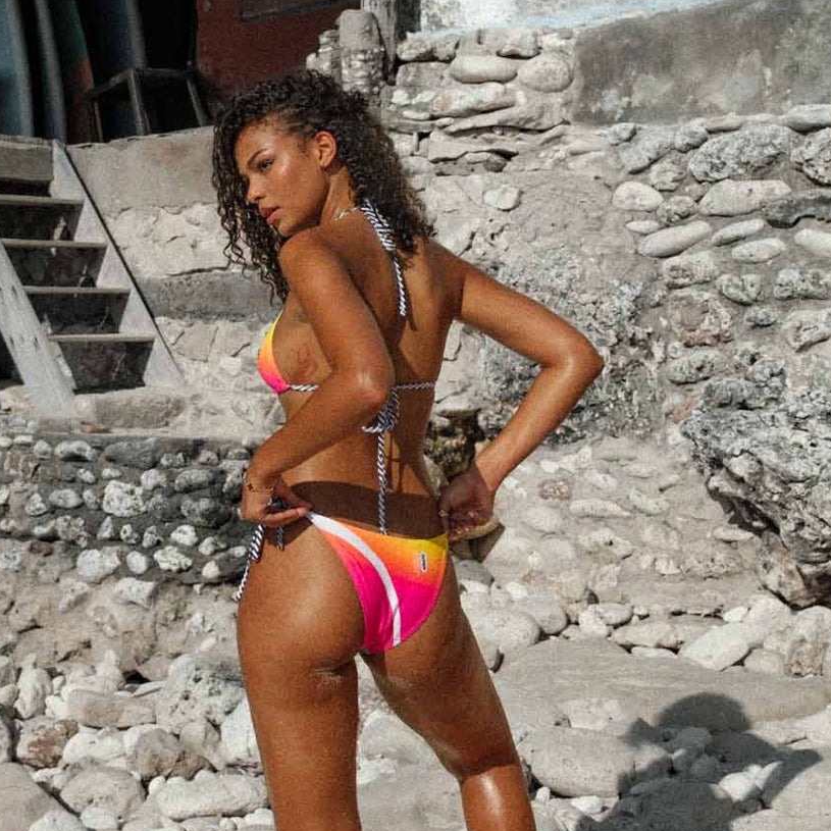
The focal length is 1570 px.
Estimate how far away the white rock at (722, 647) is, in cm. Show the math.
Edges: (692, 664), (745, 630)
Real size ≈ 22.1 cm
Size in the image = sqrt((745 - 692)^2 + (664 - 630)^2) = 63 px
Distance = focal length * real size / size in the image = 1570 * 22.1 / 63 = 550.7 cm
